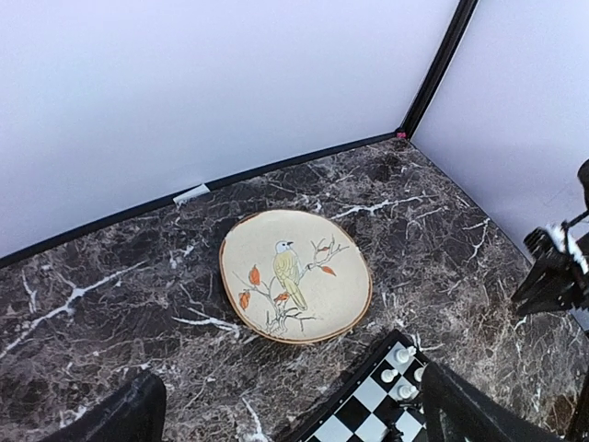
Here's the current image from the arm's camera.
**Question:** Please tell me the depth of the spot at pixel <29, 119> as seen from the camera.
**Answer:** 25.6 centimeters.

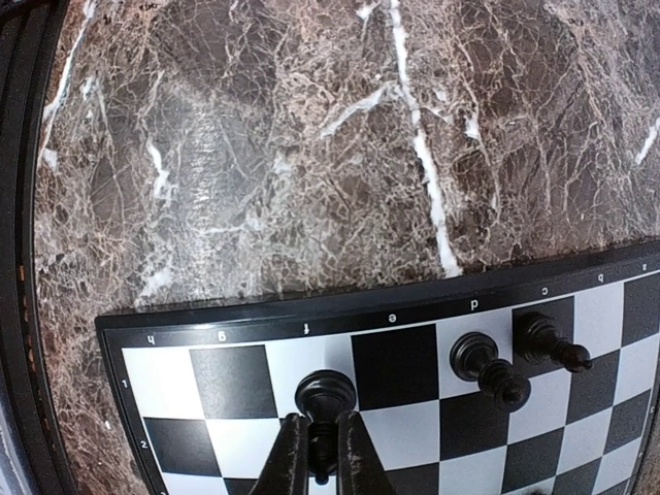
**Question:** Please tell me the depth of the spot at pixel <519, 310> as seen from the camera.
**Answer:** 12.1 centimeters.

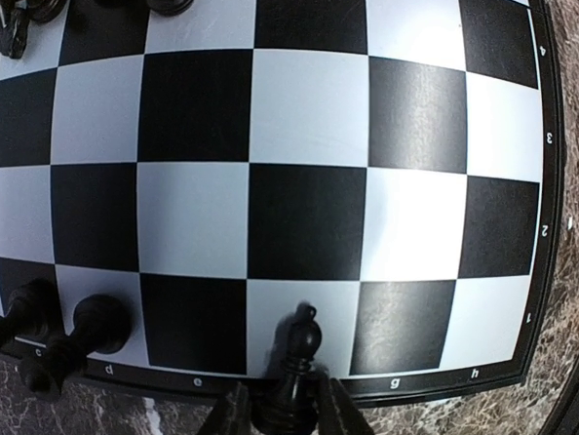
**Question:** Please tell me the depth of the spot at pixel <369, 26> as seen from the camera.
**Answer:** 8.3 centimeters.

